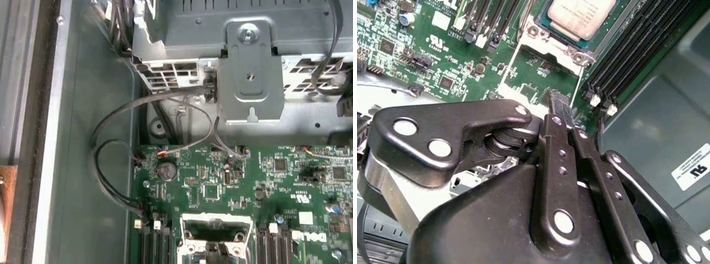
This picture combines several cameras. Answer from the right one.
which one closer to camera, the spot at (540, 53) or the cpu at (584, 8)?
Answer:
the cpu at (584, 8)
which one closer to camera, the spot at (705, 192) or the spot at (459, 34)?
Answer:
the spot at (705, 192)
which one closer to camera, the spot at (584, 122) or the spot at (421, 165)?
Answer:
the spot at (421, 165)
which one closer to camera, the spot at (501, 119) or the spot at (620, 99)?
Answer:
the spot at (501, 119)
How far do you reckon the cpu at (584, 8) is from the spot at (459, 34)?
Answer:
0.106 metres
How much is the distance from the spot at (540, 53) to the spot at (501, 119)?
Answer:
0.130 metres
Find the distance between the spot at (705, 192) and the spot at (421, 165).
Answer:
0.148 metres
